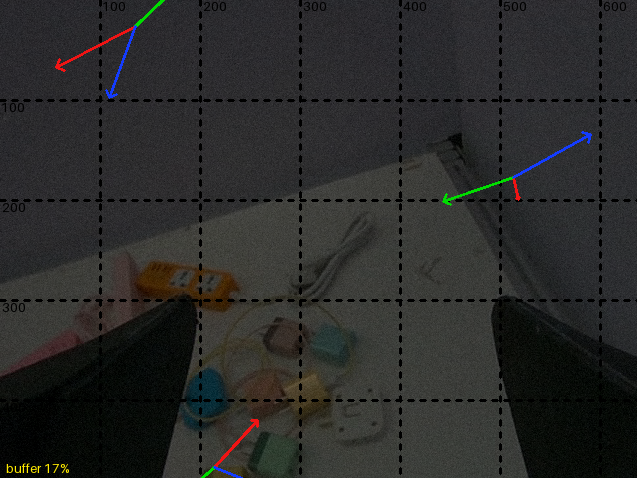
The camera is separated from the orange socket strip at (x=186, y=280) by 76 centimetres.
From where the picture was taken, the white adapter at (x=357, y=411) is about 56 centimetres away.
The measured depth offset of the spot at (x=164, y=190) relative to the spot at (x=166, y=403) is 76 centimetres.
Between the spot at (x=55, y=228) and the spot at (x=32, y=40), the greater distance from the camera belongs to the spot at (x=55, y=228).
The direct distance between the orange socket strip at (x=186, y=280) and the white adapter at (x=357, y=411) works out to 33 centimetres.
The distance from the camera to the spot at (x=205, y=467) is 58 centimetres.
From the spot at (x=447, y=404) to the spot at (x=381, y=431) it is 8 centimetres.
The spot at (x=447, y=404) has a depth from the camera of 55 centimetres.
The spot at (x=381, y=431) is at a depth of 54 centimetres.
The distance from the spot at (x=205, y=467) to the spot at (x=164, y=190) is 48 centimetres.
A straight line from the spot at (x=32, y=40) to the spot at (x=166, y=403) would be 74 centimetres long.
